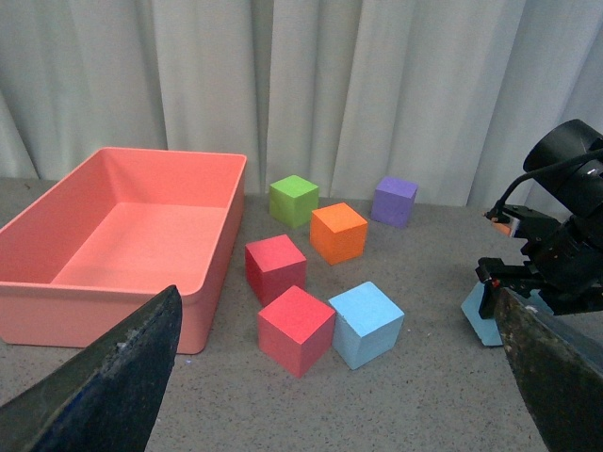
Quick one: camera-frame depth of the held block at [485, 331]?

43.1 cm

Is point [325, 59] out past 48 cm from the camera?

yes

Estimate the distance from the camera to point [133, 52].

61.1 cm

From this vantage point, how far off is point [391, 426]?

36.1 cm

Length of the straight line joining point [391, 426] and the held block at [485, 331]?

16.1 cm

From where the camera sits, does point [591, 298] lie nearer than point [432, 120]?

yes

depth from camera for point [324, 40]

60.5 cm

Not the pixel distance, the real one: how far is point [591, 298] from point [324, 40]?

50.8 cm

